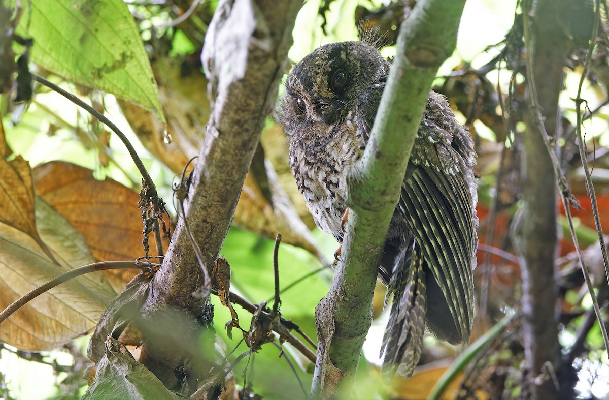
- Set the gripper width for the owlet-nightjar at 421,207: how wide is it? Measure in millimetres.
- Roughly 94 millimetres
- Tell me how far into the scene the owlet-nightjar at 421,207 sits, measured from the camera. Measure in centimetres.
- Roughly 41.9 centimetres
